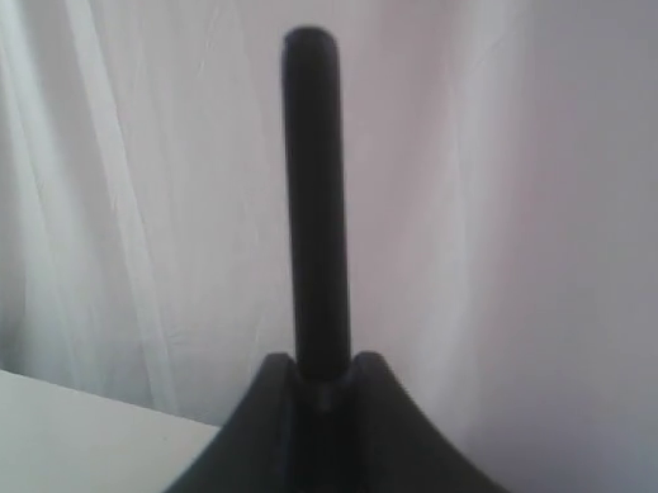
- What's the camera-distance offset of the point at (190, 247) beyond the brush handle at pixel (316, 199)? [centimeters] Digits only.
= 86.0
- Going by depth from the camera, is the point at (188, 417) the nearer one relative to the point at (307, 243)? Write 1 for yes and 0 for no.
= 0
- Looking at this photo, what's the depth of the point at (476, 41)? [centimeters] Digits only.
= 62.0
- Judging from the image, how far is the point at (476, 41) from the brush handle at pixel (316, 199)? [centimeters] Digits only.
= 57.8
- If you measured straight from the point at (307, 243) to the point at (607, 459) with a ruler, what would you get? [centimeters] Digits only.
= 66.9
- The point at (45, 256): more than 240 centimeters from the lens or not? Write 1 for yes and 0 for no.
= 0
- If you measured straight from the point at (190, 247) to the point at (188, 417) with a ruler, what would you get? [centimeters] Digits only.
= 30.7
- Tell me if the point at (388, 221) is nearer to the camera than 100 centimeters. Write 1 for yes and 0 for no.
= 1
